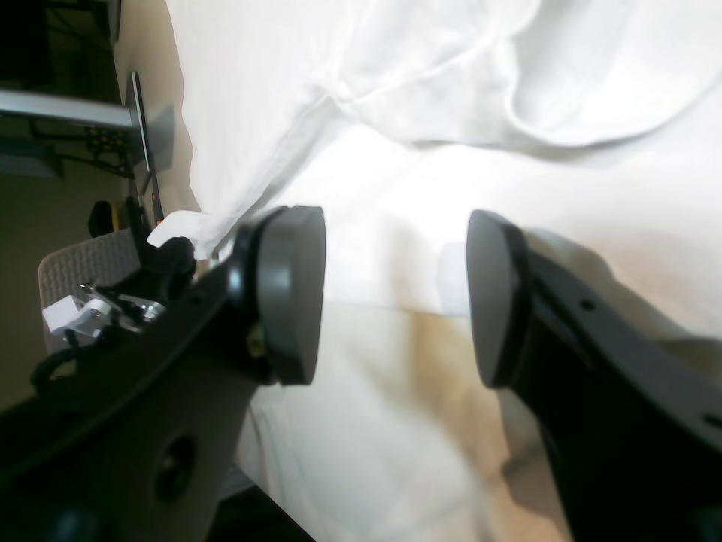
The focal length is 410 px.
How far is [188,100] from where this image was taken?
49.3 cm

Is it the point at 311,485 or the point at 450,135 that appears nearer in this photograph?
the point at 450,135

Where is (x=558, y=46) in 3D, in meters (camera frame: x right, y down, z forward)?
(0.052, -0.059, 0.104)

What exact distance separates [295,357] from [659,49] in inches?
4.26

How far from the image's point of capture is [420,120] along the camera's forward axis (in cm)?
14.6

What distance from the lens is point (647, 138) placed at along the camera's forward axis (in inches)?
3.73

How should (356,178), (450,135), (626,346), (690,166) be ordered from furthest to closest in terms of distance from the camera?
(356,178), (450,135), (690,166), (626,346)

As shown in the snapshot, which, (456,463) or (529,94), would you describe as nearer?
(529,94)

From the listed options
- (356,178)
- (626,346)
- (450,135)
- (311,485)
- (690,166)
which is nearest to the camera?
(626,346)

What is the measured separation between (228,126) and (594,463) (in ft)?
1.26

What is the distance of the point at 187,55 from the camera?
1.546 feet

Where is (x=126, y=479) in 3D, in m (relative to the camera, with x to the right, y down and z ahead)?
(-0.033, 0.029, 0.060)

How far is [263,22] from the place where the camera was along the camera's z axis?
28.0 centimetres

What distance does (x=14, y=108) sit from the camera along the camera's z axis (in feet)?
2.75

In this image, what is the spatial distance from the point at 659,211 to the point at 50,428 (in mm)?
123

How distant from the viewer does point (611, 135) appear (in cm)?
9.7

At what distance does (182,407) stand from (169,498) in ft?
0.05

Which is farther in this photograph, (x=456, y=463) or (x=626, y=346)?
(x=456, y=463)

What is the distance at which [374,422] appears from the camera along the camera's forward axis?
224 mm

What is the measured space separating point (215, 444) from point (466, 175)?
0.373 ft

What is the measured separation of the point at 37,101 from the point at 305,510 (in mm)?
953

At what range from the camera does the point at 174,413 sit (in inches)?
2.68

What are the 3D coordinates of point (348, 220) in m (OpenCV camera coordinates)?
(-0.006, -0.027, 0.218)
